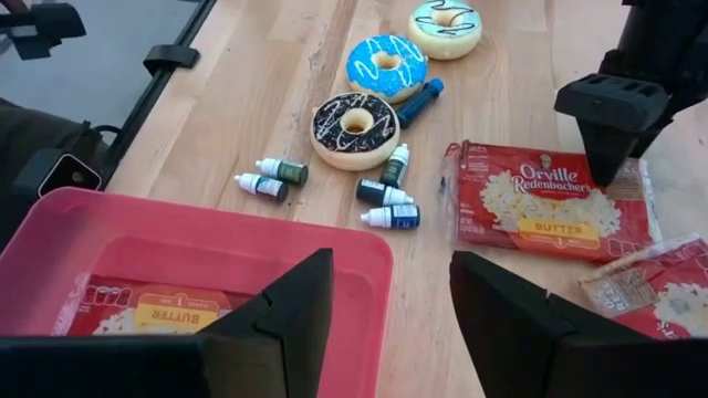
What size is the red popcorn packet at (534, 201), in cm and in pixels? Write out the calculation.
Real span ≈ 16.9 cm
Opposite edges: (450, 192), (653, 214)
Span in pixels = √((653 − 450)² + (214 − 192)²) = 204 px
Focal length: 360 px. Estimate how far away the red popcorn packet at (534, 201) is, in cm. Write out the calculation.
Depth = focal length × real span / span in pixels = 360 × 16.9 / 204 = 29.8 cm
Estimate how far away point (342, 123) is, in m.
0.327
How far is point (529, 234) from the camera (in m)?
0.283
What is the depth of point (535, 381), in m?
0.064
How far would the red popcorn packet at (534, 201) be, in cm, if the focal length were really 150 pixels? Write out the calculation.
Depth = focal length × real span / span in pixels = 150 × 16.9 / 204 = 12.4 cm
